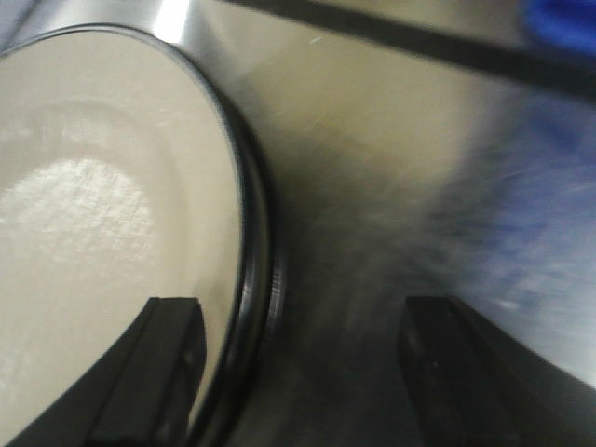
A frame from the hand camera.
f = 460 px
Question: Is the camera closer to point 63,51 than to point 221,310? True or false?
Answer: false

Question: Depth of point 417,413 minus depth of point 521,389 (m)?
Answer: About 0.022m further away.

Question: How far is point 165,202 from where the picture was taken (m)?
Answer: Depth: 0.185m.

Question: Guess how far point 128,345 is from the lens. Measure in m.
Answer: Its depth is about 0.089m.

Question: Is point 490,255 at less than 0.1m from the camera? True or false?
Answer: false

